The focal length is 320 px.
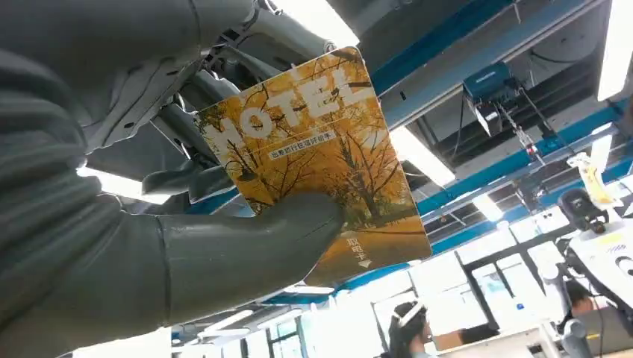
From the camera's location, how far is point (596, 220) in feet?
5.33

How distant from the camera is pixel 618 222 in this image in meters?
1.54

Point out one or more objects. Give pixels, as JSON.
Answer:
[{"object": "card", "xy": [322, 179]}]
